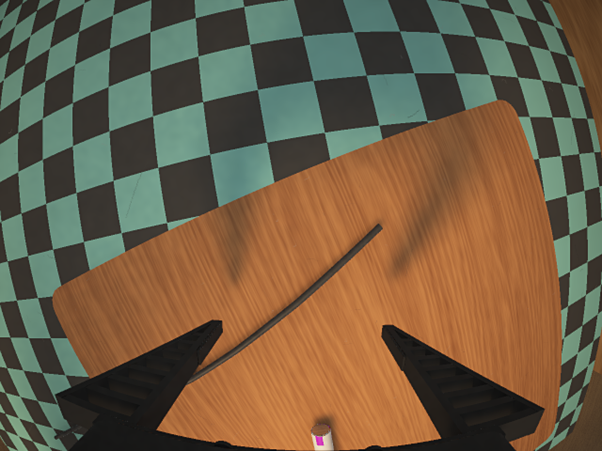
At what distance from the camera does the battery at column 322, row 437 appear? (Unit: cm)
16.9
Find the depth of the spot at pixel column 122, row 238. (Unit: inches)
6.7
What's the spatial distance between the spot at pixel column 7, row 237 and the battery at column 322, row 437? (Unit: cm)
30.6
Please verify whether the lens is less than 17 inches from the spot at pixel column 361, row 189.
Yes
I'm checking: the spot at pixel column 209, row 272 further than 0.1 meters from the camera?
Yes
